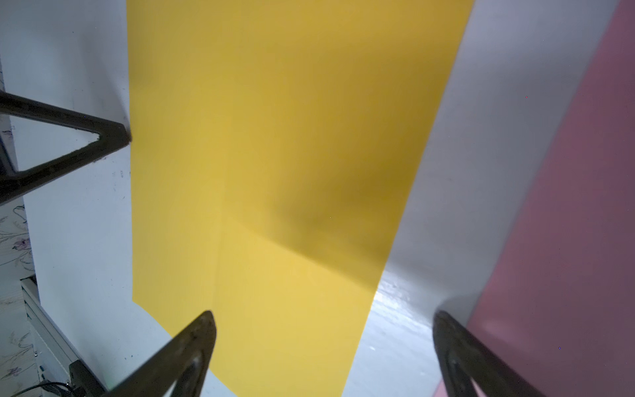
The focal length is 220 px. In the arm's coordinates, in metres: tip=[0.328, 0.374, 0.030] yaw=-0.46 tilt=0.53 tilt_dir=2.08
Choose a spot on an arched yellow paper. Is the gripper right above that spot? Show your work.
Arched yellow paper: pixel (285, 98)
Spot straight below the gripper: (342, 291)
Offset right in the image ~ -0.031 m
Offset up in the image ~ 0.093 m
Image right, in the arm's axes = (cos(yaw), sin(yaw)) = (cos(-0.46), sin(-0.46)) = (0.896, -0.444)
Image up, in the arm's axes = (-sin(yaw), cos(yaw)) = (0.444, 0.896)
Move = offset right * image right + offset up * image up = -0.031 * (0.896, -0.444) + 0.093 * (0.444, 0.896) = (0.014, 0.097) m
Goal = tip + move = (0.328, 0.374) + (0.014, 0.097) = (0.342, 0.471) m
Distance to move = sqrt(0.014**2 + 0.097**2) = 0.098 m
Lined up (within 0.02 m)? 0.098 >= 0.02, so no
